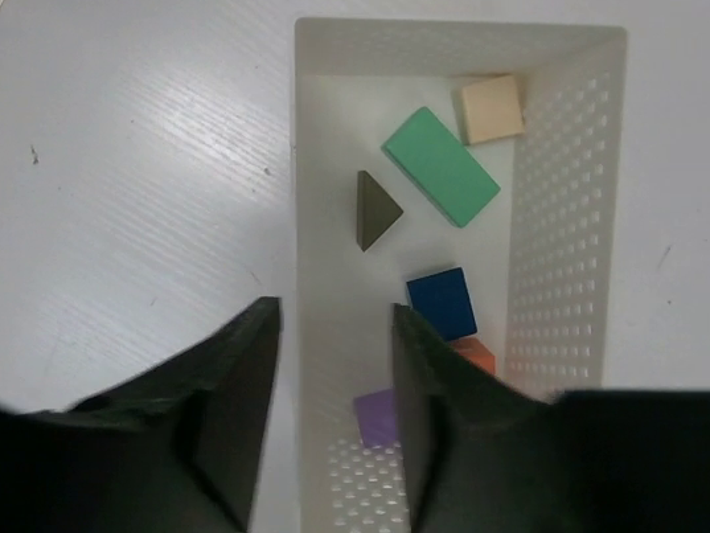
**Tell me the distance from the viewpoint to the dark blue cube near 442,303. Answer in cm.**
~26.8 centimeters

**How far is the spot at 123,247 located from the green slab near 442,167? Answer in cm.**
~17.1 centimeters

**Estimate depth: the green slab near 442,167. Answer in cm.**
~26.2 centimeters

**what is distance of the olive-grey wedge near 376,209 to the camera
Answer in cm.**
~26.1 centimeters

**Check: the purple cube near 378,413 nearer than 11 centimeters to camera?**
no

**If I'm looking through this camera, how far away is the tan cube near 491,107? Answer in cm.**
~26.9 centimeters

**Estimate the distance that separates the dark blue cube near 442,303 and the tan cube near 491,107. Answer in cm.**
~10.5 centimeters

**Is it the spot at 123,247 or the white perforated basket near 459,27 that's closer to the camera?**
the white perforated basket near 459,27

